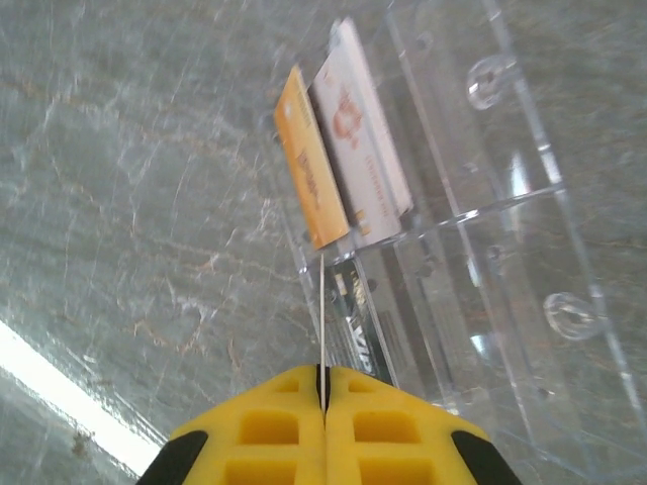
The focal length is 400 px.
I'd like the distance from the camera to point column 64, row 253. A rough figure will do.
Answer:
About 23cm.
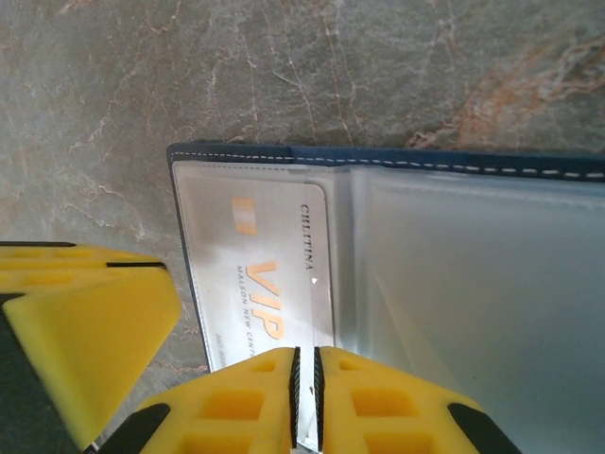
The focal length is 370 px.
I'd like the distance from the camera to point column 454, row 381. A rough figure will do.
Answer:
About 9cm.
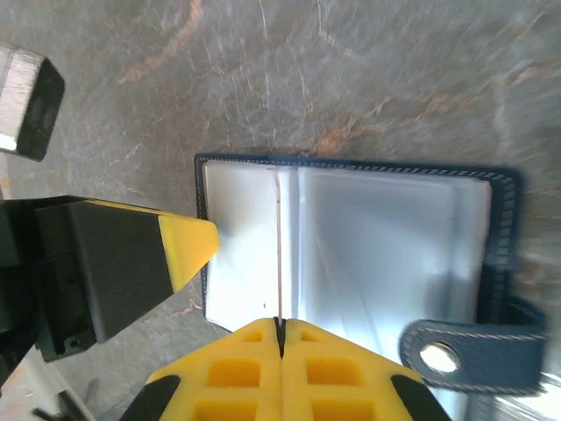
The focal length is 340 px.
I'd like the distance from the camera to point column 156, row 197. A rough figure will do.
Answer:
About 24cm.
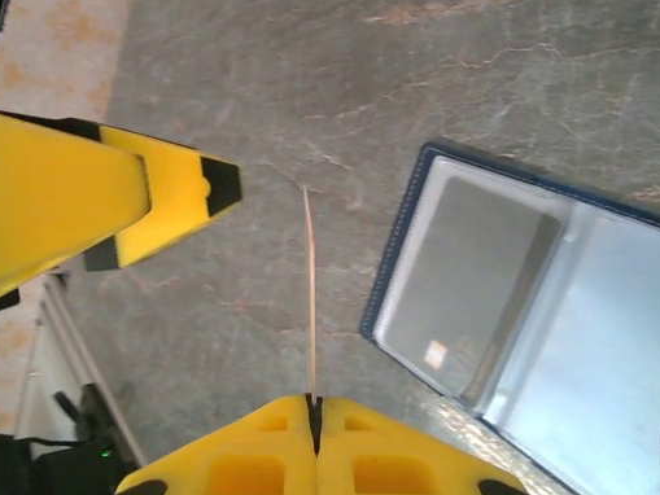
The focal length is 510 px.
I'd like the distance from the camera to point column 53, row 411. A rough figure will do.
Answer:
About 62cm.
